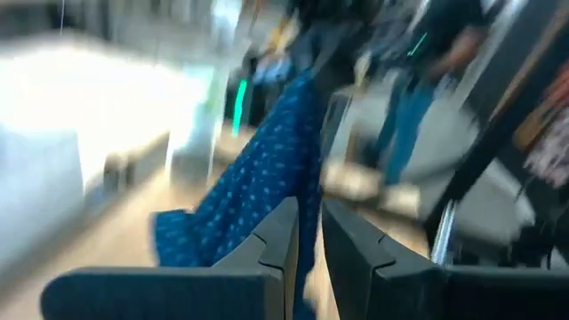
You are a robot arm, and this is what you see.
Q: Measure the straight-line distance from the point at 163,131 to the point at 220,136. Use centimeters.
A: 17.2cm
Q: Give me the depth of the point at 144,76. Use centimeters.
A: 114.7cm
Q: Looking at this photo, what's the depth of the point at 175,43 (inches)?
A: 143.1in
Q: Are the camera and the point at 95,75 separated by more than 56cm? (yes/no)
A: Yes
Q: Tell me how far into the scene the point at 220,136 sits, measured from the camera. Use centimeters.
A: 89.2cm
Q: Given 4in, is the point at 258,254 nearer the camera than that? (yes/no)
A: Yes
